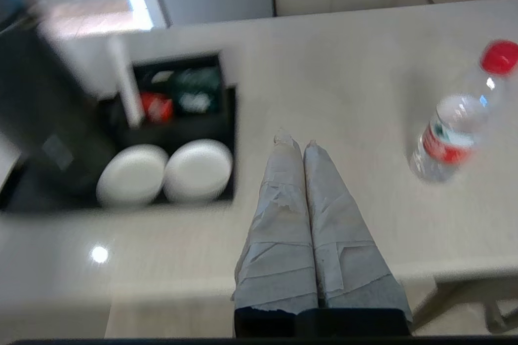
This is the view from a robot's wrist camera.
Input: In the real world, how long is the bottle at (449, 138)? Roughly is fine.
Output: 20 cm.
